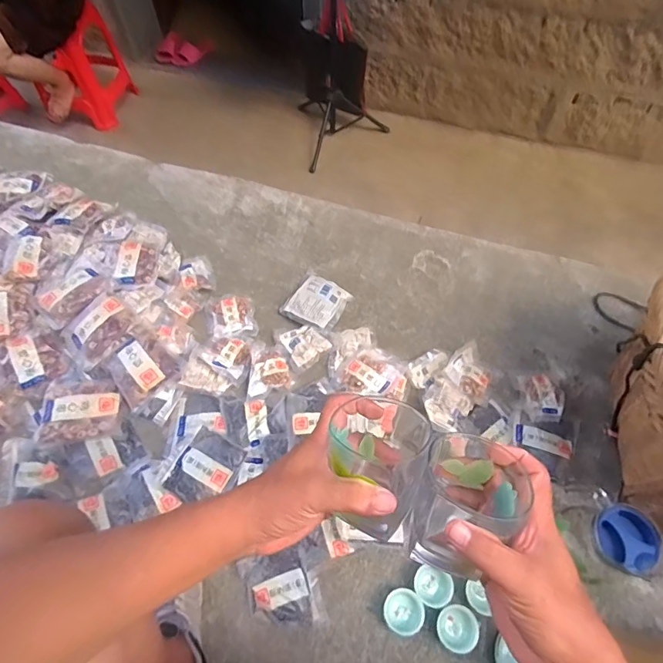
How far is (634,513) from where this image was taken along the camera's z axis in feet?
2.227

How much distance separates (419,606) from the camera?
29.91 inches

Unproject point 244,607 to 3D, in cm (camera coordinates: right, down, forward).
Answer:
(-14.9, 47.3, 77.1)

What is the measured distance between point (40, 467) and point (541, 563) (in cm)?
88.6

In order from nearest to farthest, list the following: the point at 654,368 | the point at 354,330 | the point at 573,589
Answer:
the point at 573,589
the point at 654,368
the point at 354,330

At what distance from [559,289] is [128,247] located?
105.2 cm

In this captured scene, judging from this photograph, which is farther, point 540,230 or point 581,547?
point 540,230

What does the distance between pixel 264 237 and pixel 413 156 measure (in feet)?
3.550

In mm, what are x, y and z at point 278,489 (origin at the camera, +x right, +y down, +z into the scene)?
(-41, 122, 348)

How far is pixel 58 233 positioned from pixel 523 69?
178.0 centimetres

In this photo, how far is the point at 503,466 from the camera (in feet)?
1.234

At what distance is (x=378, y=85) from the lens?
203.8 cm

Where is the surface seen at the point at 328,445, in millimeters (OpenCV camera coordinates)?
(-2, 93, 368)

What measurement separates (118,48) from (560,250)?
2.286 m

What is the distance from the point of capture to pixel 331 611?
77.0cm

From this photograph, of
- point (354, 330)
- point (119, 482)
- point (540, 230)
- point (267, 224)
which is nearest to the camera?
point (119, 482)

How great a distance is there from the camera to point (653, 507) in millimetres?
741

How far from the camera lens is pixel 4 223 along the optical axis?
3.697 feet

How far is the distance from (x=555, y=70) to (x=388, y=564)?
1.890 metres

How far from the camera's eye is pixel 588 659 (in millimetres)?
291

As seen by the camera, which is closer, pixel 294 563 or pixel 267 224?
pixel 294 563

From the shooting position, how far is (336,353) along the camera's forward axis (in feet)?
3.235

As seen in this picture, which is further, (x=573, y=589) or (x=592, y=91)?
(x=592, y=91)
